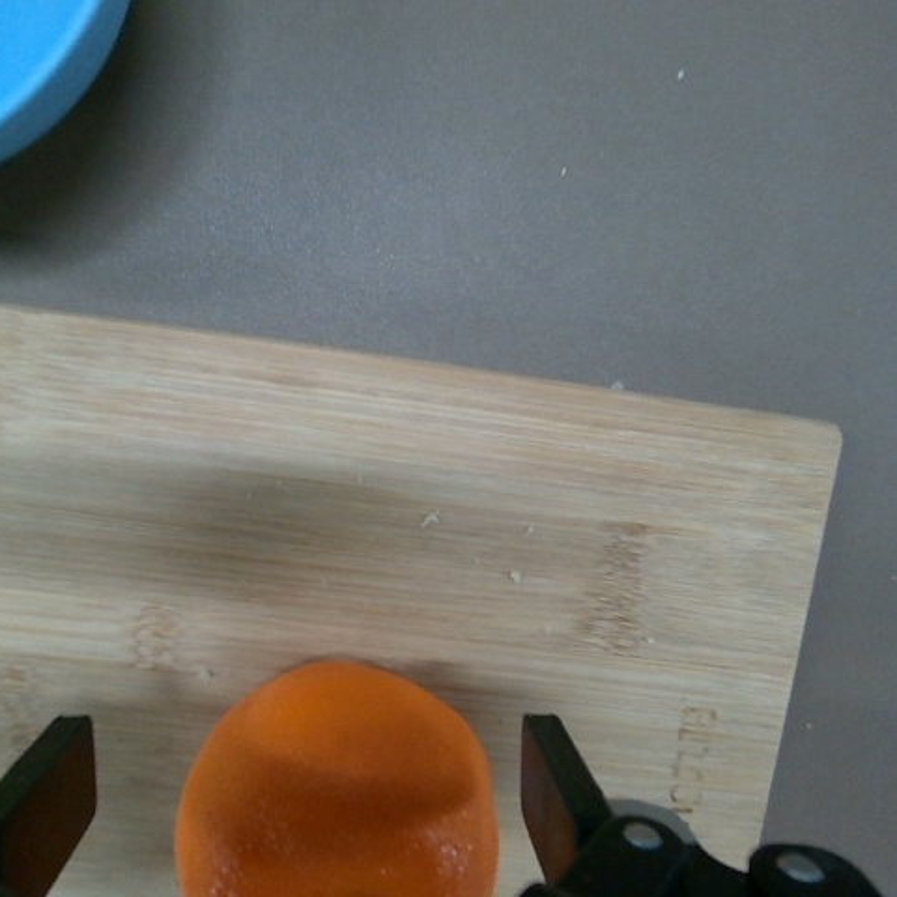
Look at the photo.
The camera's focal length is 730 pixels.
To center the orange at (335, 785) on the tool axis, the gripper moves 6 mm right and 5 mm down.
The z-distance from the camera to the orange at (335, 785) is 150 mm.
